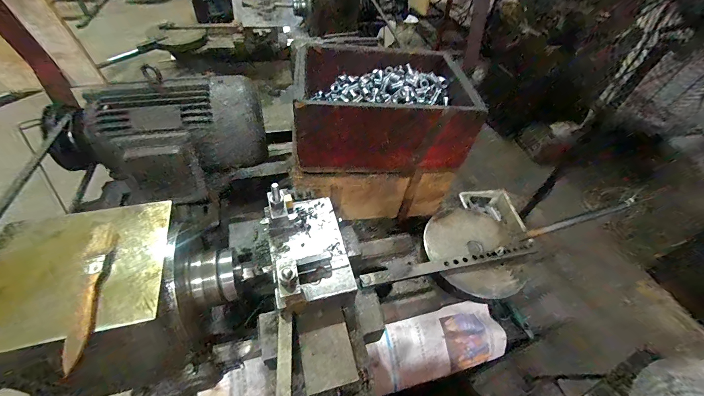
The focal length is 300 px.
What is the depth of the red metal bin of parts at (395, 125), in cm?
64.4
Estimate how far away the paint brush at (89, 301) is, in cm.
29.9
